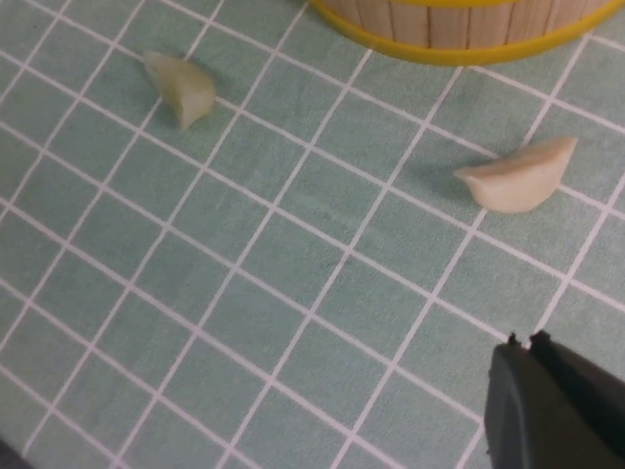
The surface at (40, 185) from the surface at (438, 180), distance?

The vector from the surface at (40, 185) to the surface at (438, 180) has a length of 0.233 metres.

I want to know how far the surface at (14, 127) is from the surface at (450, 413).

The real-world distance between the surface at (14, 127) and the surface at (450, 413) is approximately 0.305 metres.

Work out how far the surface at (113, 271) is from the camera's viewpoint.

From the lens, the surface at (113, 271) is about 0.331 metres away.

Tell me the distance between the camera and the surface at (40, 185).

The surface at (40, 185) lies at roughly 0.353 metres from the camera.

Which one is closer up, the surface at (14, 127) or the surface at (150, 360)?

Of the two, the surface at (14, 127) and the surface at (150, 360), the one nearest the camera is the surface at (150, 360).

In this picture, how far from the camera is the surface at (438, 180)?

In this image, the depth of the surface at (438, 180) is roughly 0.306 metres.

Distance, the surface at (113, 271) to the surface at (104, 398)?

The 3D distance between the surface at (113, 271) and the surface at (104, 398) comes to 0.069 metres.

